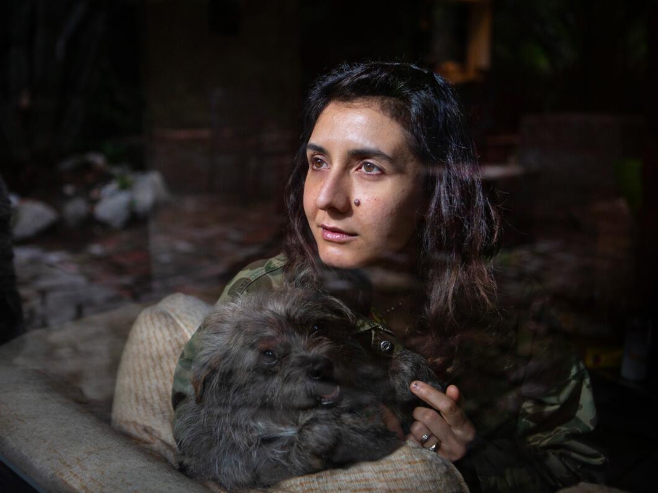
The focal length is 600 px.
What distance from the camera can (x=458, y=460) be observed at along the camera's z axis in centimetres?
115

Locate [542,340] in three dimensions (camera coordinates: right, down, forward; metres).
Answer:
(0.51, 0.22, 1.42)

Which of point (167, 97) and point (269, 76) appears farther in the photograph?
point (167, 97)

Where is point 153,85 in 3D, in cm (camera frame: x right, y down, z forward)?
(-100, -92, 338)

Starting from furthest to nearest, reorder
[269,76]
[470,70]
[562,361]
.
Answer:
[269,76] > [470,70] > [562,361]

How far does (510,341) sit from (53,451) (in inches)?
42.6

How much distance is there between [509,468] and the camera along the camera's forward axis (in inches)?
50.4

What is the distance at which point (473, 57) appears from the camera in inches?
72.0

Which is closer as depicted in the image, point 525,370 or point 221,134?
point 525,370

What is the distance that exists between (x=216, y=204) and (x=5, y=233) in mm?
924

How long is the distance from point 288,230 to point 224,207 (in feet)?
4.69

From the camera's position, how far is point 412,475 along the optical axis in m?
1.08

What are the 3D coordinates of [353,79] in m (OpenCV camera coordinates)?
(0.05, -0.33, 1.16)

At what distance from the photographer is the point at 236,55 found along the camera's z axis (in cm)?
253

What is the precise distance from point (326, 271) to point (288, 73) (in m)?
0.93

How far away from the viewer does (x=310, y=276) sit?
1.22 metres

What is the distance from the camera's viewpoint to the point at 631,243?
12.8ft

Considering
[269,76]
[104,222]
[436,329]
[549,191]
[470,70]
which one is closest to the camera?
[436,329]

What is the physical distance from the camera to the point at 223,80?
2514mm

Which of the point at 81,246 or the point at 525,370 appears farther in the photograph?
the point at 81,246

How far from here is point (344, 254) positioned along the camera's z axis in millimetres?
1171

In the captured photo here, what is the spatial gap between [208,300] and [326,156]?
70 centimetres

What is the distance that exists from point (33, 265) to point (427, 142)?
225 cm
